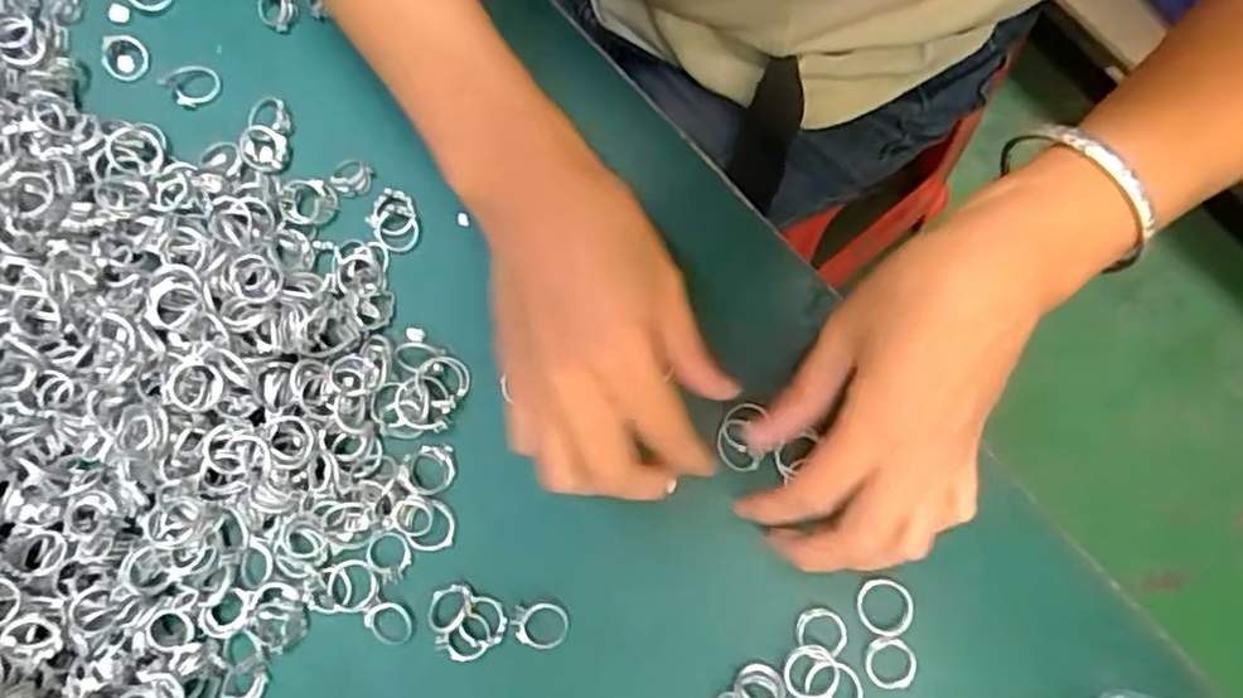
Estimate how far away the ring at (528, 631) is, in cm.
33.2
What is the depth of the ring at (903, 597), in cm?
32.1
